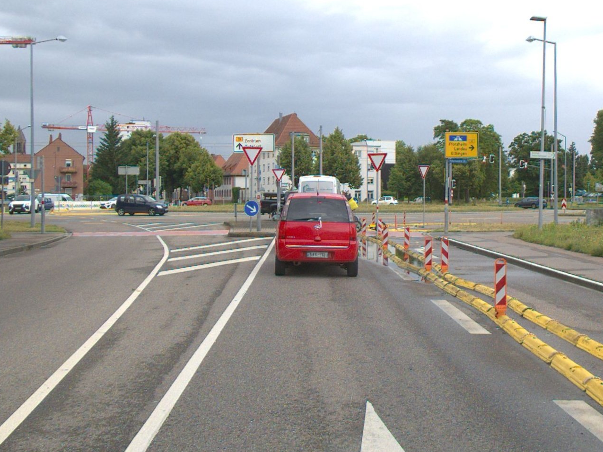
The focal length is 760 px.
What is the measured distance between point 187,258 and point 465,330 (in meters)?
12.0

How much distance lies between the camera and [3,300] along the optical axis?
12.2 metres

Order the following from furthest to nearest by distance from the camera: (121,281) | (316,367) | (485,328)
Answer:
(121,281), (485,328), (316,367)

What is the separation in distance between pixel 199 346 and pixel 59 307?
13.8 feet

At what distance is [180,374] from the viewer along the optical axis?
664 cm

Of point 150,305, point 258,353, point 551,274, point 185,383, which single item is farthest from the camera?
point 551,274

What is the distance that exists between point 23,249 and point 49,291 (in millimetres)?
13240

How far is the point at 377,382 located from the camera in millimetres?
6445

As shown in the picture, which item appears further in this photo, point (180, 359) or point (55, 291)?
point (55, 291)

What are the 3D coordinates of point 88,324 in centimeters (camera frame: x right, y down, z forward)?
(-259, 114, 951)

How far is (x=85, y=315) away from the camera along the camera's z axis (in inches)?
407

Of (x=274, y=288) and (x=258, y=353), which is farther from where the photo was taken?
(x=274, y=288)

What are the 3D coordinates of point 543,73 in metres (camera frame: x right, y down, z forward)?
(9.38, -5.67, 29.03)

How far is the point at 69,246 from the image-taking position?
2693cm

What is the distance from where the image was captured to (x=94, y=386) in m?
6.37

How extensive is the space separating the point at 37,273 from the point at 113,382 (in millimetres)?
11179

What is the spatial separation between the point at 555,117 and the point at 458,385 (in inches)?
1471

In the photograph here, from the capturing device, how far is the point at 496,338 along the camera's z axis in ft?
28.6

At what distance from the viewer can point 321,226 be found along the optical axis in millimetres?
14854

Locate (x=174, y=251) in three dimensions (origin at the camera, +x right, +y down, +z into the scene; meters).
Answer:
(-3.76, 0.72, 22.92)

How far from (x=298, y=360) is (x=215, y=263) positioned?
11.0 meters

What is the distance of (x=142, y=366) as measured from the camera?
706 centimetres

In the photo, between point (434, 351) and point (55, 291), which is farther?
point (55, 291)
